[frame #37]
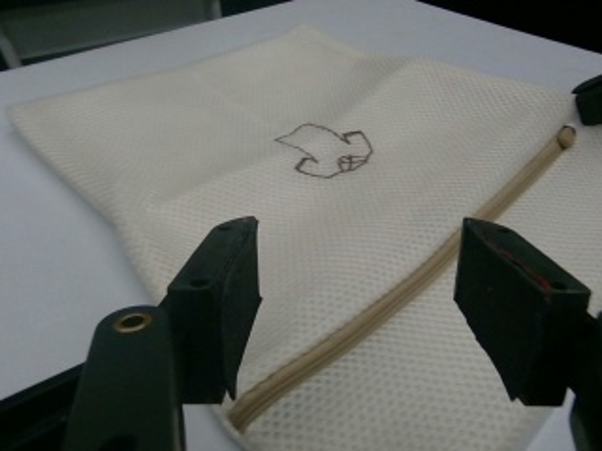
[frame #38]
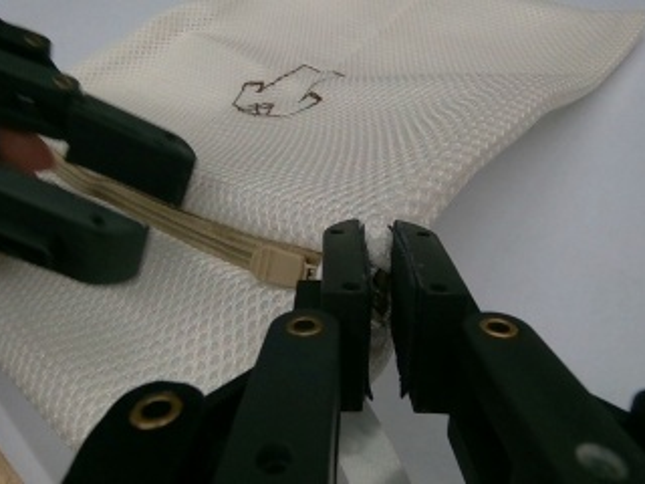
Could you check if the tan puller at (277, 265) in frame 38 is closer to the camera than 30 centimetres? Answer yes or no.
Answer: yes
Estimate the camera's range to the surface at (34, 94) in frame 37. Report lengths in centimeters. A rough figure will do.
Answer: 36 centimetres
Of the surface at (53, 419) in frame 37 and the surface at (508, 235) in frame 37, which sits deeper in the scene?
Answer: the surface at (508, 235) in frame 37
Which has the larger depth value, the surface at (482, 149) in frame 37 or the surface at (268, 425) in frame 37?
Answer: the surface at (482, 149) in frame 37
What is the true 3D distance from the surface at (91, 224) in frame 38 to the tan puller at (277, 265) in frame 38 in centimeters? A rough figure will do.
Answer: 5 centimetres
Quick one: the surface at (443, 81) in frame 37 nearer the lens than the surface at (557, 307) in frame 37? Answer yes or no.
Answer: no
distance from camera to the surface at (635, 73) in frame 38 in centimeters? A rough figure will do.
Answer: 24 centimetres
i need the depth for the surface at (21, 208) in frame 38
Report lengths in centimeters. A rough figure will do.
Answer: 8 centimetres
